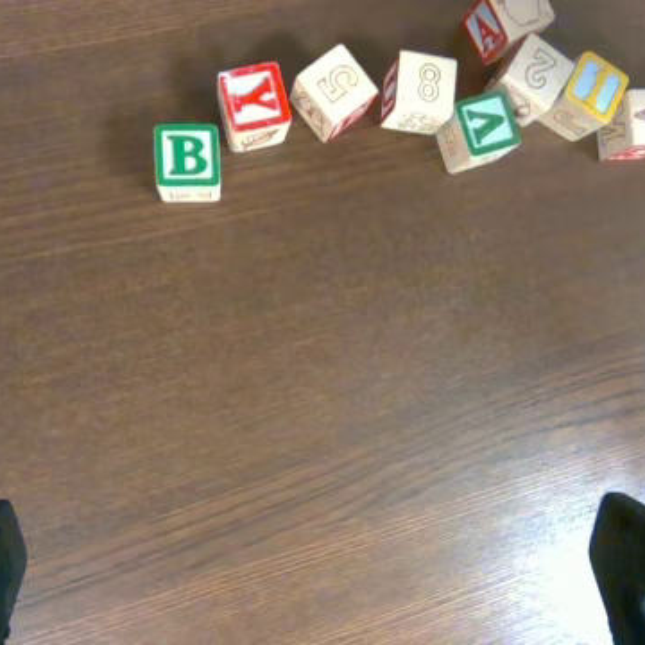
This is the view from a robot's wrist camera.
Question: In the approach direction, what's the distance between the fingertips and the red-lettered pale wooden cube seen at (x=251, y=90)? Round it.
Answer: 23 cm forward.

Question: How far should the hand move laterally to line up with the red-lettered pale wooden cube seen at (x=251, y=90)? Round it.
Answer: 3 cm left, roughly.

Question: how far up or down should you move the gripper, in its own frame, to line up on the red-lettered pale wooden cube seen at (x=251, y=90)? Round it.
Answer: Move 5 cm up.

